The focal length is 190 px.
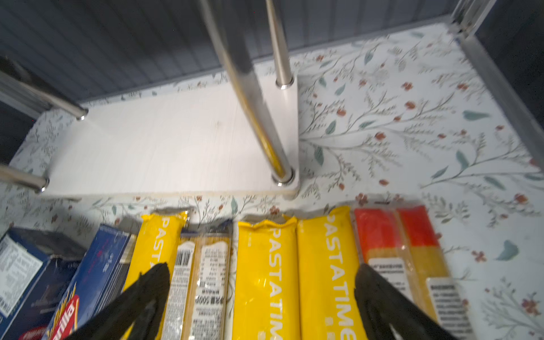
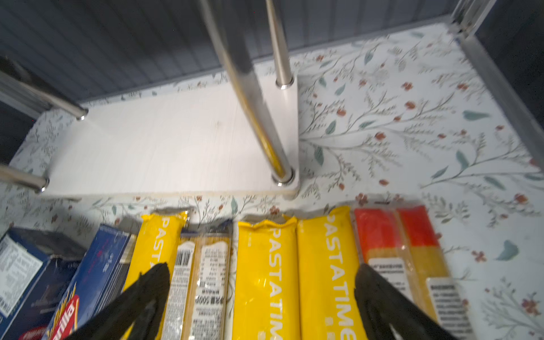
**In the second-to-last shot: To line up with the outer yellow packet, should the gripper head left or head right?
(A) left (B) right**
(A)

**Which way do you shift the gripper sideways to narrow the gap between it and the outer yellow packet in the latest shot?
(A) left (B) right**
(A)

